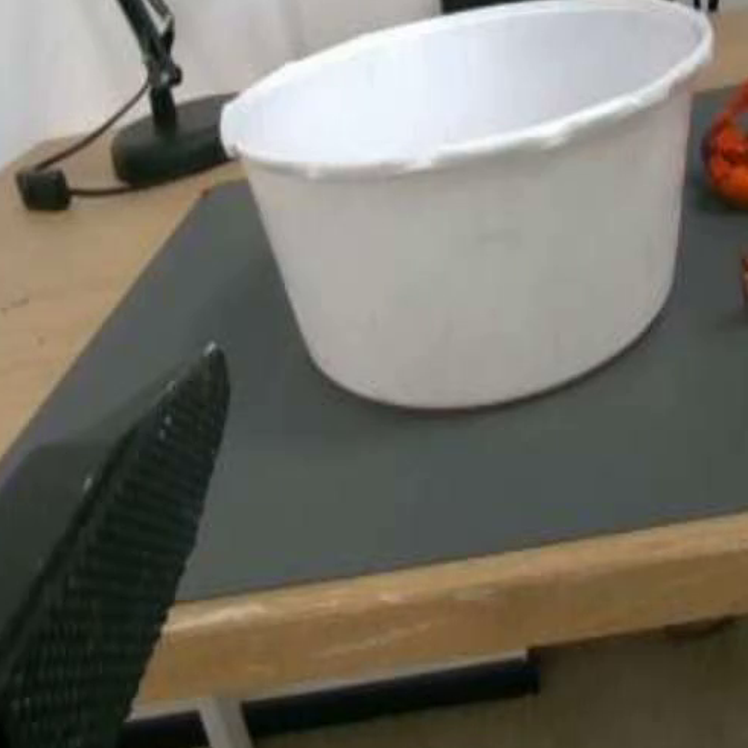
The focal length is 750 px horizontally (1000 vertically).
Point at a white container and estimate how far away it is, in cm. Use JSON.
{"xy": [465, 177], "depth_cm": 27.9}
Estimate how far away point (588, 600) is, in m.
0.25
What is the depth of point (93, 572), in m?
0.11
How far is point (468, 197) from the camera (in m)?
0.28
